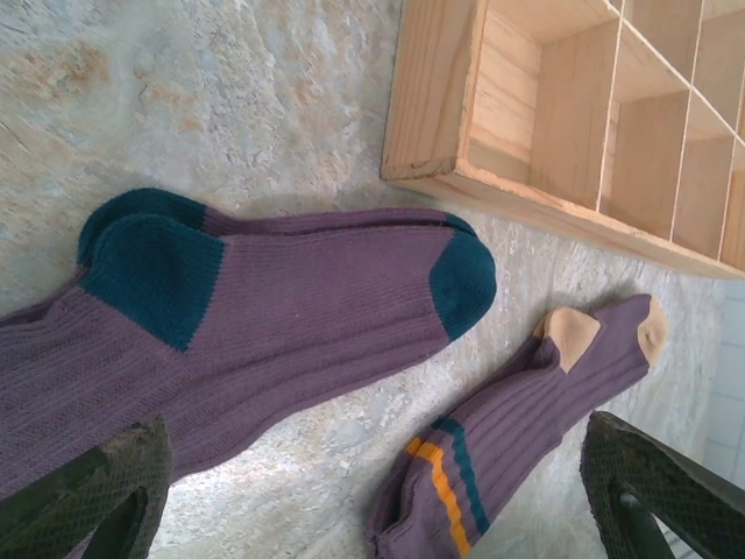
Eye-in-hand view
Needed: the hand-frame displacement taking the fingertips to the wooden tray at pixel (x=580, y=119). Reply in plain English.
Head 11.7 cm to the right, 3.6 cm up and 20.3 cm forward.
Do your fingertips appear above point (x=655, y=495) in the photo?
Yes.
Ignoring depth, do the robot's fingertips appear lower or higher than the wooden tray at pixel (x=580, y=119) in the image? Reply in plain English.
In the image, the robot's fingertips appear lower than the wooden tray at pixel (x=580, y=119).
